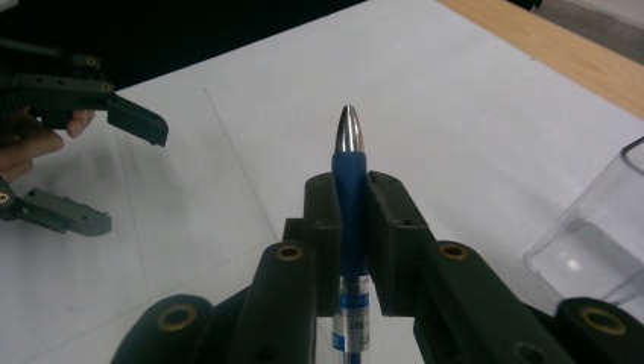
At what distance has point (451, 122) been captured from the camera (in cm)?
28.1

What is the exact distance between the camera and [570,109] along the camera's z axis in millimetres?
277

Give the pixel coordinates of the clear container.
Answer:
[600,228]

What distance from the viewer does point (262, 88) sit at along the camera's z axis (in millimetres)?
335

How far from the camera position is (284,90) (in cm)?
33.0

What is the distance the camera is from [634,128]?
0.850 ft

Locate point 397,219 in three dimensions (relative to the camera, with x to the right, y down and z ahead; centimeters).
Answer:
(1.7, 0.8, 7.4)

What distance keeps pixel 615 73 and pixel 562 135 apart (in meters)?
0.14

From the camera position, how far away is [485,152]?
0.26 m

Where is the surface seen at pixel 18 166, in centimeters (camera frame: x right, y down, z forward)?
(-21.1, -1.1, 22.8)

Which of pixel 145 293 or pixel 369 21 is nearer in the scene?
pixel 145 293

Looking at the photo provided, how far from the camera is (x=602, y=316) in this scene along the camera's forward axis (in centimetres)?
5.5

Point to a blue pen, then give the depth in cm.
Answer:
(347, 188), 9.2 cm

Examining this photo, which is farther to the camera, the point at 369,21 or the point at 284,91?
the point at 369,21

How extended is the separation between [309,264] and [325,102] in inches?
10.43

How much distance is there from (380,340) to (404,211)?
0.14 metres

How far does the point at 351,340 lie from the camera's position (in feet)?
0.30

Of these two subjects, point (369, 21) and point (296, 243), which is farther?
point (369, 21)

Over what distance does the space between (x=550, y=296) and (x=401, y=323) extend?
0.09 metres
